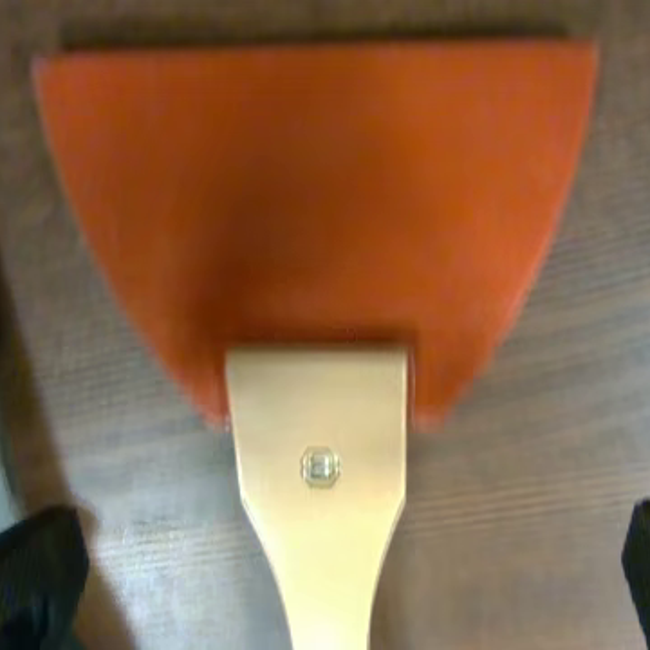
Viewed through the wrist-mounted camera, the orange scraper is displaced vertically from the gripper's boresight by 4.8 cm up.
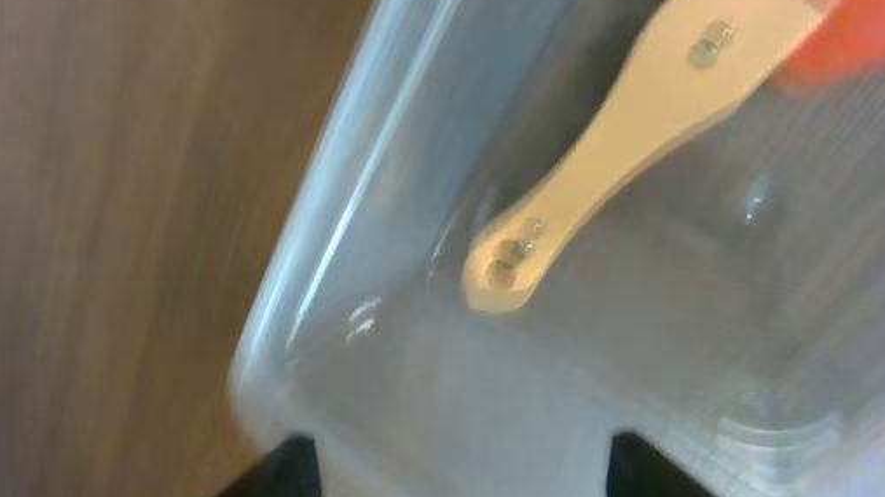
Viewed through the wrist-mounted camera, the orange scraper is displaced vertically from the gripper's boresight by 6.6 cm up.
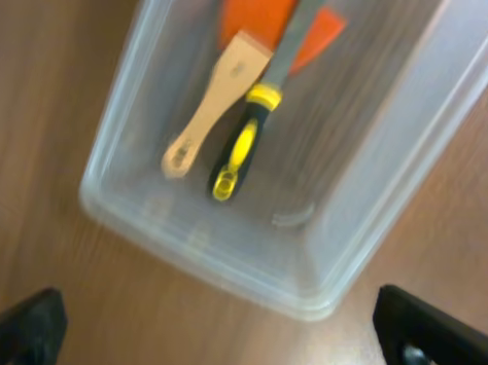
Viewed through the wrist-mounted camera, the wooden handle near column 243, row 62 is displaced vertically from the gripper's boresight by 4.4 cm up.
